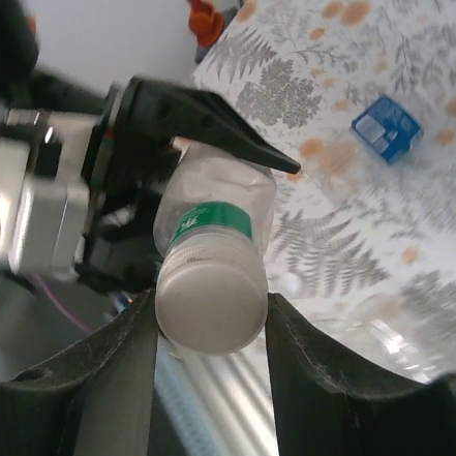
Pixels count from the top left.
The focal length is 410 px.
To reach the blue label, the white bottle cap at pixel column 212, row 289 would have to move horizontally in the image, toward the right.
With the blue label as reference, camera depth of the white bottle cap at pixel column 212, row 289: closer.
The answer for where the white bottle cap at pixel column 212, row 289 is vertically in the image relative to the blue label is down.
